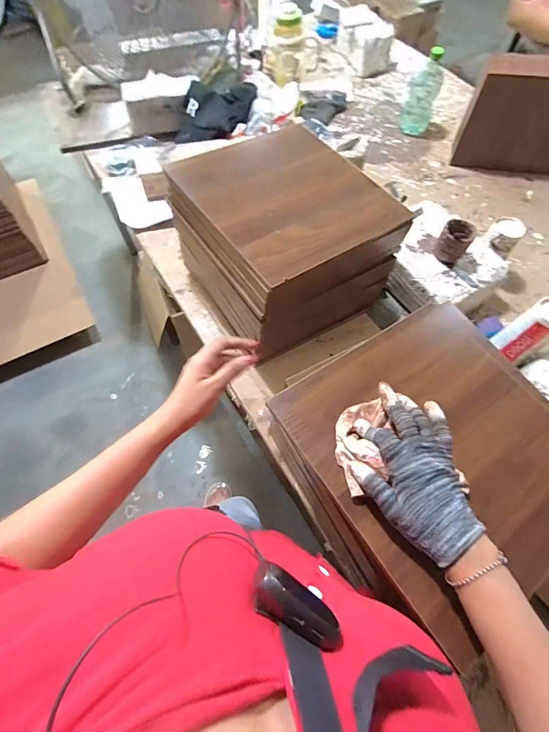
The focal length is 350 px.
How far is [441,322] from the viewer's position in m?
0.540

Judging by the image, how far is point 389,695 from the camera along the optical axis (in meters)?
0.201

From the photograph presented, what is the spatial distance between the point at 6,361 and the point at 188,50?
155.9 cm

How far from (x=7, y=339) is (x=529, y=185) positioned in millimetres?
2214

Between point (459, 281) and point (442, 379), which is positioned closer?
point (442, 379)

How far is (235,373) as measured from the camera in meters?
0.440

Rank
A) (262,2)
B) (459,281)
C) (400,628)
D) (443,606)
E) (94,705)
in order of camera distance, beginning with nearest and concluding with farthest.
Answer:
(94,705), (400,628), (443,606), (459,281), (262,2)

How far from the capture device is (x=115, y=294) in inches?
71.88

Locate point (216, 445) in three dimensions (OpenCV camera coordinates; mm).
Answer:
(-250, 345, 1515)

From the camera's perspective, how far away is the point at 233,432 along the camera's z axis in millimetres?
1501

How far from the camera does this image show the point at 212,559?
0.750 ft

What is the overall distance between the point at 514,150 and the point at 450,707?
4.371 ft

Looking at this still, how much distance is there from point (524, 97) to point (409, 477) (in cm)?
114.2

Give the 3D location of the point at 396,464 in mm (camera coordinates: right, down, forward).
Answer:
(130, 105, 372)

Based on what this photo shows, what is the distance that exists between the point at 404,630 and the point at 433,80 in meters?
1.308

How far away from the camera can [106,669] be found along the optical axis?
157mm

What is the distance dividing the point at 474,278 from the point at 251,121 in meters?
0.783

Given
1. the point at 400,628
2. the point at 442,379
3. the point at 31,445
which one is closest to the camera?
the point at 400,628

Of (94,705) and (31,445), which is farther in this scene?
(31,445)

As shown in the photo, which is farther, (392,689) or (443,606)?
(443,606)

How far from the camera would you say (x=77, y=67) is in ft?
3.530

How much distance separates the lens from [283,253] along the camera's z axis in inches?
21.42

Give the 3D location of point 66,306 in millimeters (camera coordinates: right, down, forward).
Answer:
(-1066, -307, 1791)
